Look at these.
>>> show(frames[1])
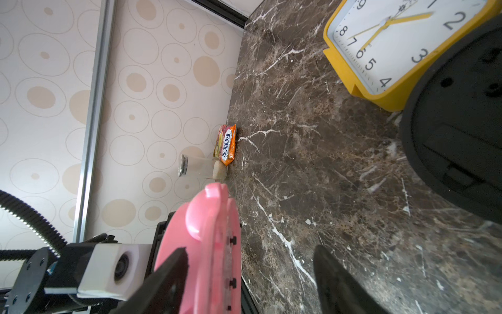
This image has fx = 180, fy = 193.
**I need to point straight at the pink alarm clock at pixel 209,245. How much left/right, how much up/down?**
21 millimetres left / 11 millimetres up.

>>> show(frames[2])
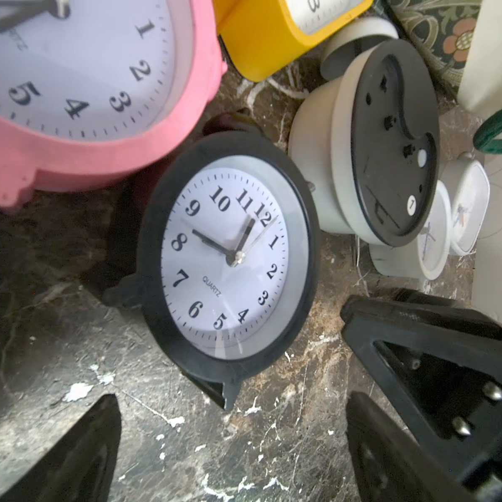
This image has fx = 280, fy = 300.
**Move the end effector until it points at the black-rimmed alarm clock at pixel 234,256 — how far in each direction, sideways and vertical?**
1 millimetre right / 24 millimetres up.

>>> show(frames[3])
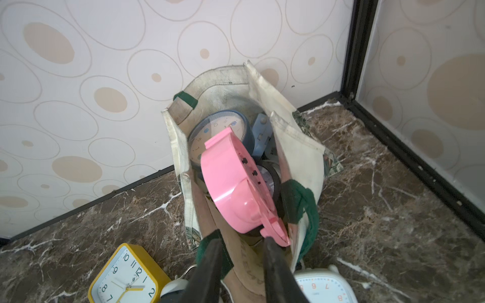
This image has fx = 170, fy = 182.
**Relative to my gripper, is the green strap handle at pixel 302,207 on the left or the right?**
Right.

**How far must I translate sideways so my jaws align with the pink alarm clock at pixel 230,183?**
12 millimetres left.

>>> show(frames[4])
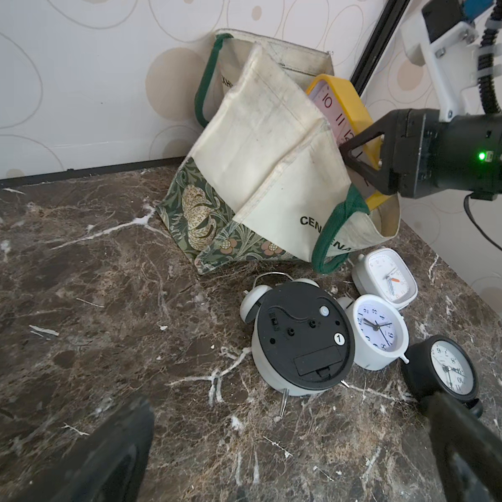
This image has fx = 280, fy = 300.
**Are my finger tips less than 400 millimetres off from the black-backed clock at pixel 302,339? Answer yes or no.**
Yes.

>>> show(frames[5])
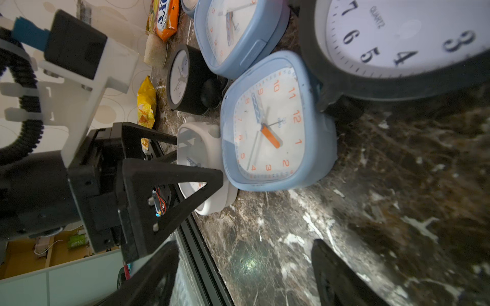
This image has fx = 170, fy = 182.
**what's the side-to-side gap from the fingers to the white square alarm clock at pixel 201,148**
45 millimetres left.

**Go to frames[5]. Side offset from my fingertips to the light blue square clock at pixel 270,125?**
19 millimetres right.

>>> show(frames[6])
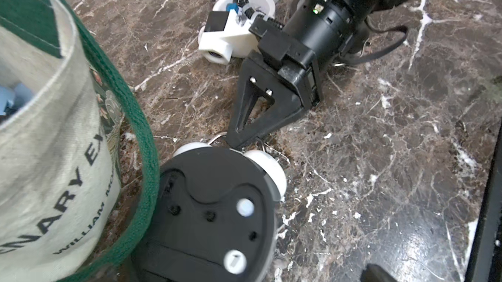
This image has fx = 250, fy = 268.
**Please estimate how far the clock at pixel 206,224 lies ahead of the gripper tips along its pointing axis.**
About 46 millimetres.

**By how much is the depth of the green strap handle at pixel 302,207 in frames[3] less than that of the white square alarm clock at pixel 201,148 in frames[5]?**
24 millimetres.

